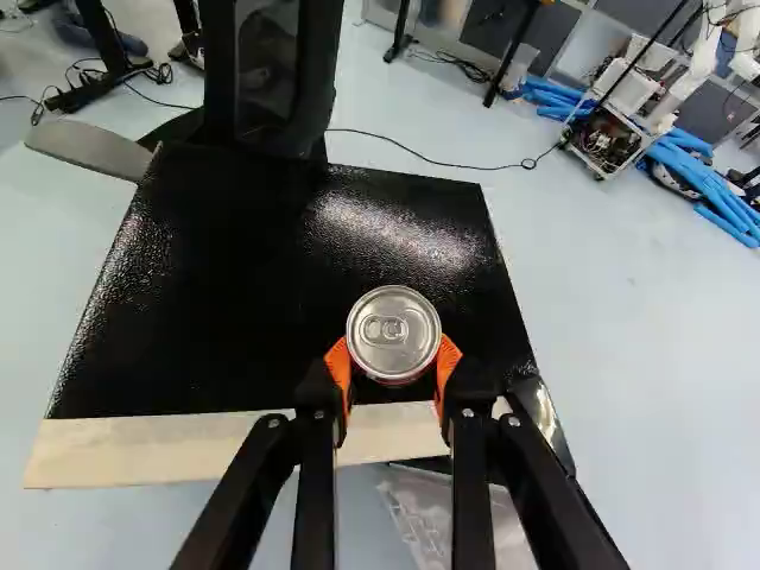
What width must the gripper clear to close on the can in m? Answer in JSON. -> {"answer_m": 0.057}
Looking at this photo, what's the depth of the can in m? Answer in JSON. -> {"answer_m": 0.174}
